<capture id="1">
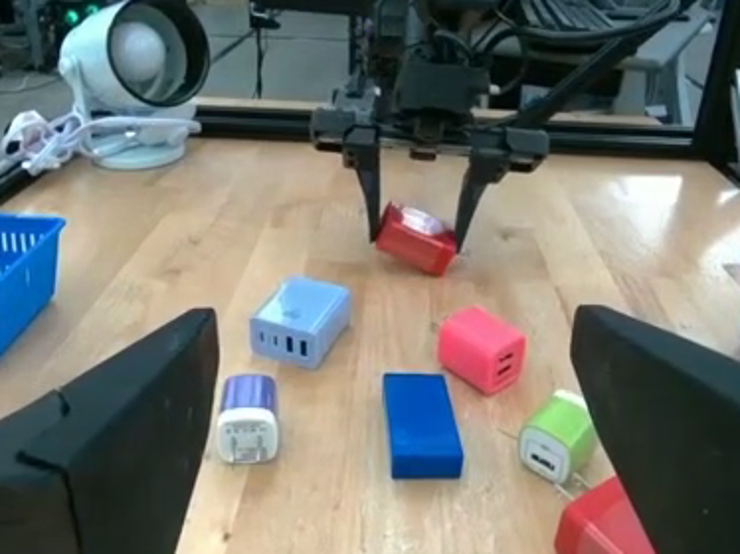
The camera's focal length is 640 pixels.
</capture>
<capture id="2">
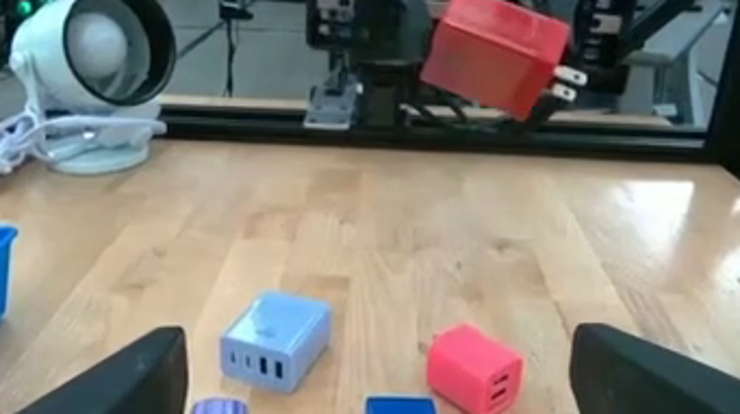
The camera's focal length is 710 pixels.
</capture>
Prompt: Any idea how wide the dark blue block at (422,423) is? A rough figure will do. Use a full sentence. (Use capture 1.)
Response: To grasp the dark blue block at (422,423), the gripper must open about 4 centimetres.

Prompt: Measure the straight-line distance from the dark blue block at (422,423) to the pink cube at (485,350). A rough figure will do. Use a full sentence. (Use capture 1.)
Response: The distance of the dark blue block at (422,423) from the pink cube at (485,350) is about 6 centimetres.

